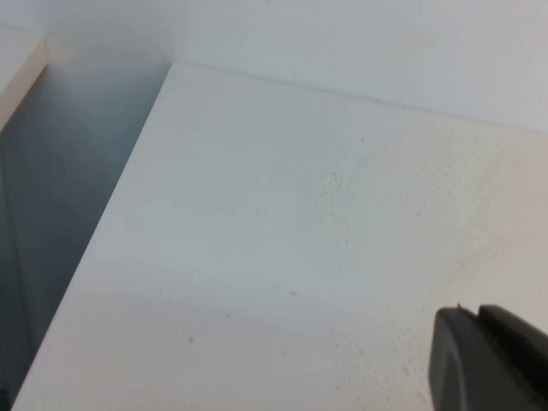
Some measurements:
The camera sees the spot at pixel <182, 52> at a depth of 578 mm.
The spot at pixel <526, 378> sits 86 mm from the camera.
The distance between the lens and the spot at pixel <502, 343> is 96 mm.
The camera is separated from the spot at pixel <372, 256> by 433 mm.
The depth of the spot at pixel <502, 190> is 535 mm.
